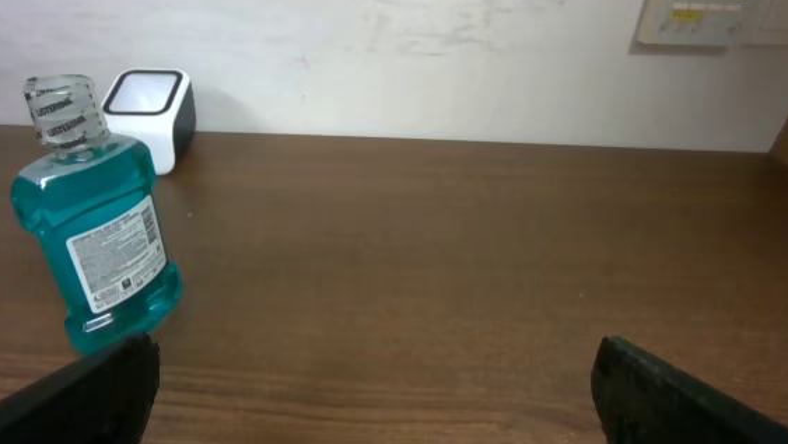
How much more must the gripper move forward for its fingers to be level with the mouthwash bottle?
5.9 inches
teleop check: sideways distance from claw to the mouthwash bottle?
Left 6.3 inches
